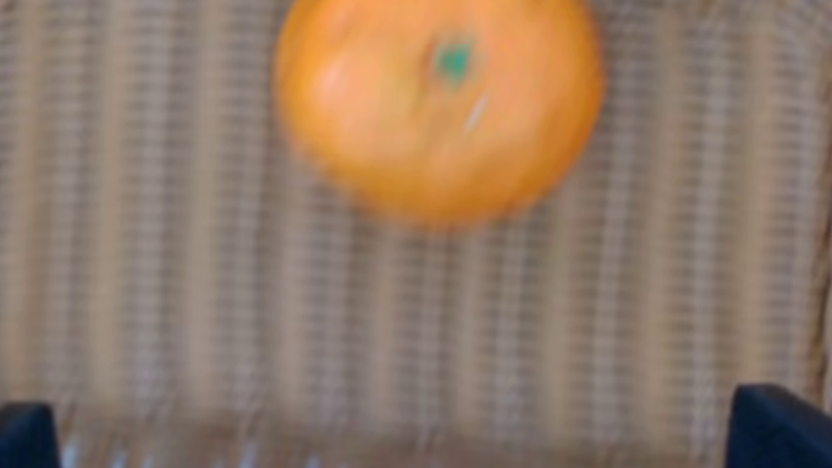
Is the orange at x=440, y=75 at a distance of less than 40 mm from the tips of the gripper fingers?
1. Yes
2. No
2
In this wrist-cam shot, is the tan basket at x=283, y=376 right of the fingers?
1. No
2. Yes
1
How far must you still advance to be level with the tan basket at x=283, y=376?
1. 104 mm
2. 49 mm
1
